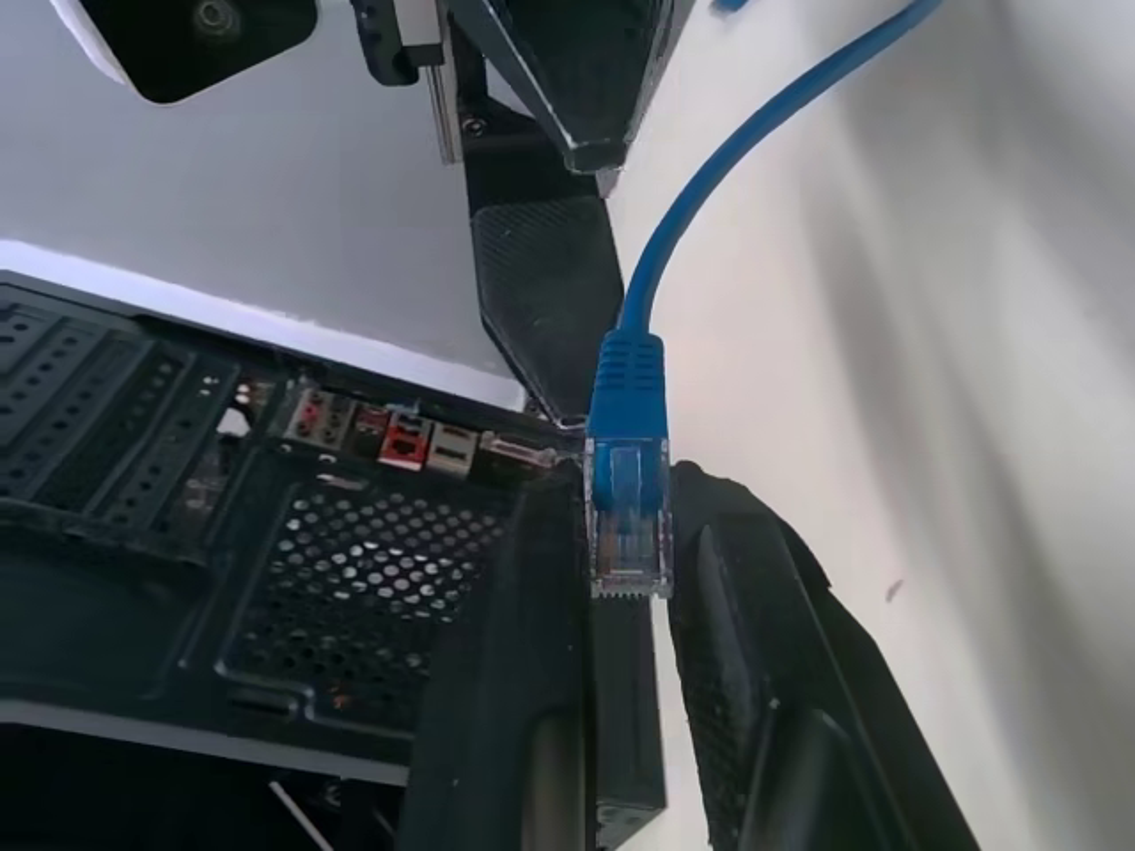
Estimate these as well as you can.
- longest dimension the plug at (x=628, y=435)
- Roughly 3.6 cm at its longest.
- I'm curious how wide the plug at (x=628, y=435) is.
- Best guess: 1.0 cm.
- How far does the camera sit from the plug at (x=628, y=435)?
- It's roughly 8.9 cm from the lens.
